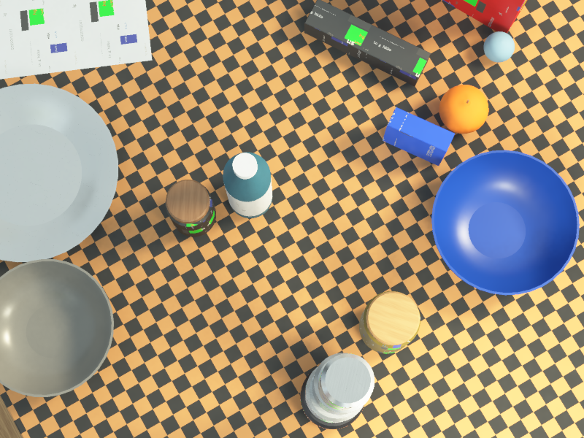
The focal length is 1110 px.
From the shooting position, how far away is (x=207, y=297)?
59.51 inches

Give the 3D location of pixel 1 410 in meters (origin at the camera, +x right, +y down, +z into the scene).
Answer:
(-0.568, 0.375, 2.173)

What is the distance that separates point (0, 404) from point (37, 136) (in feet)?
2.676

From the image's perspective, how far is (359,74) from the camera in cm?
157.2

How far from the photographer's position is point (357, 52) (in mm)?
1551

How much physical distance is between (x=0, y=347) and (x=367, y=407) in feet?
1.627

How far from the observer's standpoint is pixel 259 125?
5.111 ft

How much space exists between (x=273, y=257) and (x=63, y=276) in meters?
0.285

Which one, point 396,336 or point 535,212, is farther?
point 535,212

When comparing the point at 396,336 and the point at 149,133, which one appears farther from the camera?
the point at 149,133

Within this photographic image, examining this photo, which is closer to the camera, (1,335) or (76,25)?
(1,335)

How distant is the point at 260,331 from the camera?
150.3 cm

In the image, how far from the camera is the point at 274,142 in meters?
1.553

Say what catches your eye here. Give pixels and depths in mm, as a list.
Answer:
- bottle (248, 185): 1383 mm
- box (366, 42): 1539 mm

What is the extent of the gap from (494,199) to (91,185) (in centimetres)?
55.6

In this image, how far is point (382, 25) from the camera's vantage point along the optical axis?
158.6cm

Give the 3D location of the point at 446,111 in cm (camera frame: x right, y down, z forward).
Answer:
(21.0, -14.6, 151.0)

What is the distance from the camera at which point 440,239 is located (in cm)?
149.0
